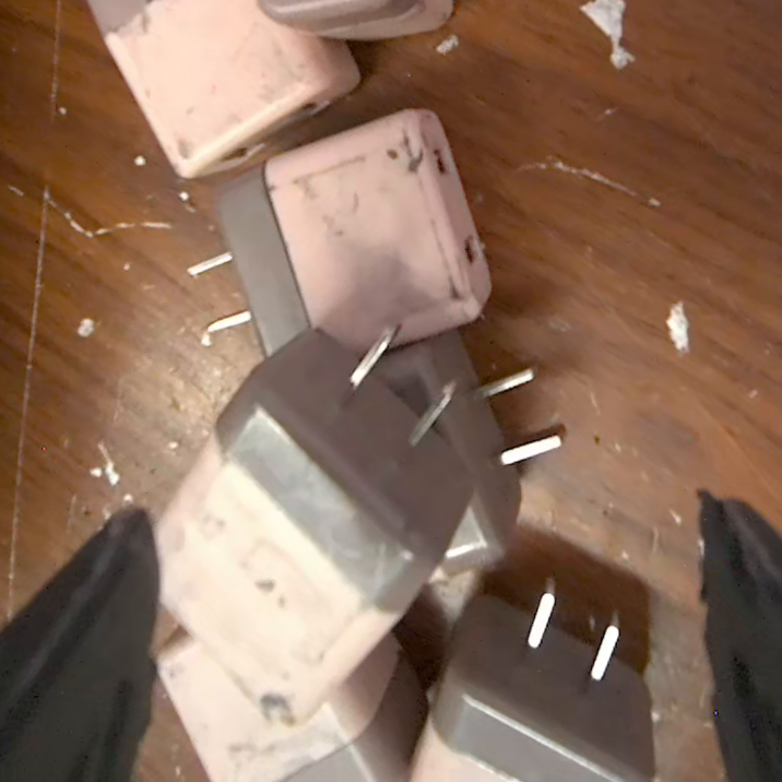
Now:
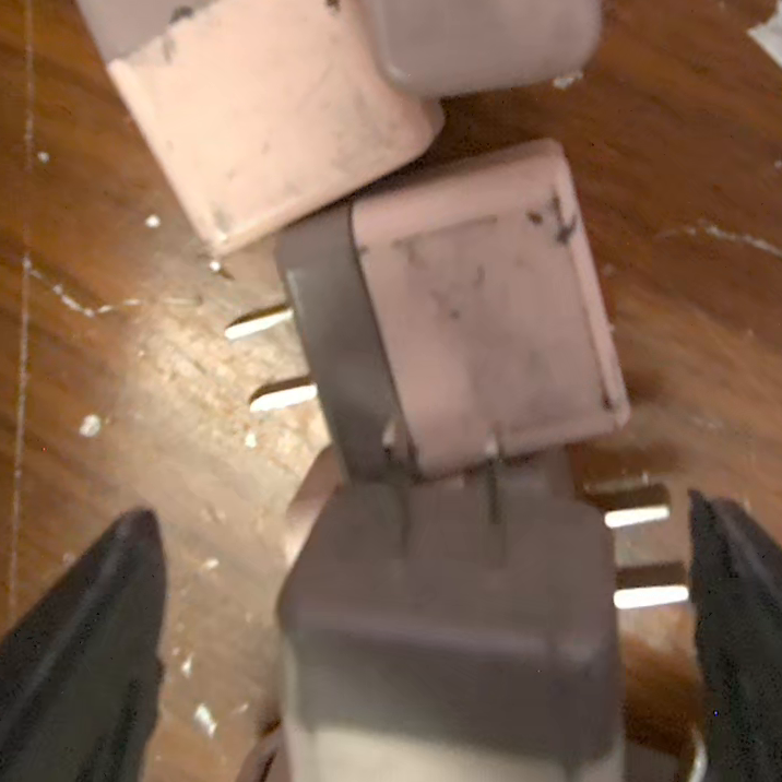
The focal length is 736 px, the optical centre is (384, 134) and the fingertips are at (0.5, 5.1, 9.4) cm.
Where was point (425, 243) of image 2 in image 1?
[315, 179]
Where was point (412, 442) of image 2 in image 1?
[314, 331]
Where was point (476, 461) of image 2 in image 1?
[365, 347]
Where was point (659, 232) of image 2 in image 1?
[517, 167]
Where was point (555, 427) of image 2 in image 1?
[420, 316]
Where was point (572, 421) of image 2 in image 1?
[432, 311]
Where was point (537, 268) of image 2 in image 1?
[396, 192]
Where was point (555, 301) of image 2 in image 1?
[410, 217]
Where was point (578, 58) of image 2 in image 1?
[400, 3]
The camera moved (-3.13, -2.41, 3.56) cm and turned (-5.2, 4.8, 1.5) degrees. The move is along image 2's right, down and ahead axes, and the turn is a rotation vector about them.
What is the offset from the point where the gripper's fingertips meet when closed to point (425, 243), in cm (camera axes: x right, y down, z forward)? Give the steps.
In image 1: (315, 179)
Lens distortion: small
With the camera's turn undone = (315, 179) rotated by (5.2, -4.8, -1.5) degrees = (253, 115)
Shift in x = 253 − 425 = -172 px
Pixels from centre = 253 − 384 = -131 px
Depth = (focal length × move right − pixels from centre × move ahead) / shift = (736 × (-3.13) − (-131) × 3.56) / (-172) = (-2303.68 − (-466.36)) / (-172) = -1837.32 / (-172) = 10.7 cm
Right of the camera = (x − centre x) × depth / focal length = (425 − 384) × 10.7 / 736 = 0.6 cm
Down from the camera = (y − centre y) × depth / focal length = (243 − 134) × 10.7 / 736 = 1.6 cm
From the fingertips = (right, down, depth) − fingertips = (0.6, 1.6, 10.7) − (0.5, 5.1, 9.4) = (0.1, -3.5, 1.3) cm
Would the fingertips close on that exact spot? no
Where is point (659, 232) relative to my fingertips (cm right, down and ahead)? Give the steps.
In image 1: (517, 167)
Lens distortion: small
With the camera's turn undone = (517, 167) rotated by (5.2, -4.8, -1.5) degrees = (454, 97)
Shift in x = 454 − 659 = -205 px
Pixels from centre = 454 − 384 = 70 px
Depth = (focal length × move right − pixels from centre × move ahead) / shift = (736 × (-3.13) − 70 × 3.56) / (-205) = (-2303.68 − 249.2) / (-205) = -2552.88 / (-205) = 12.5 cm
Right of the camera ≈ 4.6 cm
Down from the camera ≈ 1.5 cm
From the fingertips = (right, down, depth) − fingertips = (4.6, 1.5, 12.5) − (0.5, 5.1, 9.4) = (4.1, -3.6, 3.1) cm
Would the fingertips close on that exact spot? no
